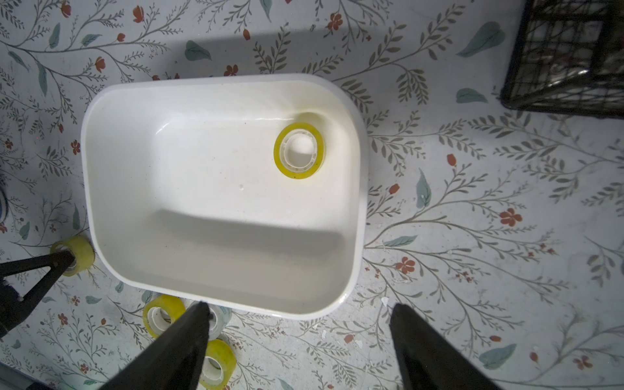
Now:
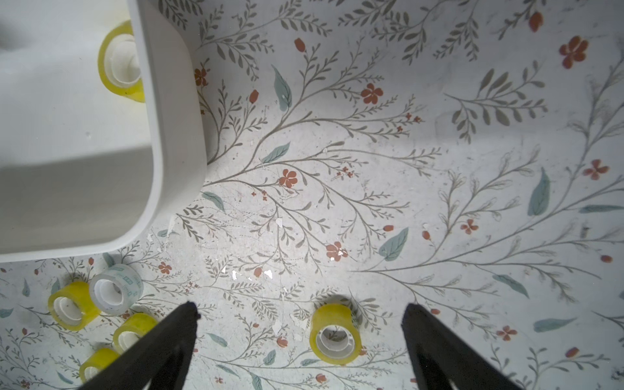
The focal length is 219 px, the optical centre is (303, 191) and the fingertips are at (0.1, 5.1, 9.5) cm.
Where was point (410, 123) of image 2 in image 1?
[543, 252]
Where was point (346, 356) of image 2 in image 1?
out of view
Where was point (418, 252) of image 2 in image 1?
[521, 370]
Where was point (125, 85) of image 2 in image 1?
[295, 170]
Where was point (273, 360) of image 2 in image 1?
out of view
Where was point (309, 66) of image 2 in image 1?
[455, 179]
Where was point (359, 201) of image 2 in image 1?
[471, 305]
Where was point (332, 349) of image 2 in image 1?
out of view
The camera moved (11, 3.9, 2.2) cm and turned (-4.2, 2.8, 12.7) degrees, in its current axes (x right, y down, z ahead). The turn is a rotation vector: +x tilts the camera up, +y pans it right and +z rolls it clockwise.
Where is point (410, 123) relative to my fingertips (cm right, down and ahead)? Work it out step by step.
Same point in image 1: (543, 252)
Lens distortion: small
Without the rotation = (543, 252) rotated by (4.2, -2.8, -12.7) degrees = (524, 183)
Parallax in x = 524 − 410 = 114 px
Pixels from centre = 524 − 303 = 221 px
Depth = (focal length × move right − pixels from centre × move ahead) / parallax = (219 × 11 − 221 × 2.2) / 114 = (2409 − 486.2) / 114 = 1922.8 / 114 = 16.9 cm
Right of the camera ≈ 8.3 cm
Down from the camera ≈ -4.9 cm
Offset = (right, down, depth) − fingertips = (8.3, -4.9, 16.9) − (0.1, 5.1, 9.5) = (8.2, -10.0, 7.4) cm
Between the fingers? no
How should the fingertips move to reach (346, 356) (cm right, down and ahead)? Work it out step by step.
Same point in image 1: out of view, so can't triangulate
Estimated depth ≈ 20.5 cm
Right of the camera ≈ 4.0 cm
Down from the camera ≈ 14.4 cm
Offset = (right, down, depth) − fingertips = (4.0, 14.4, 20.5) − (0.1, 5.1, 9.5) = (3.9, 9.3, 11.0) cm
Between the fingers? no
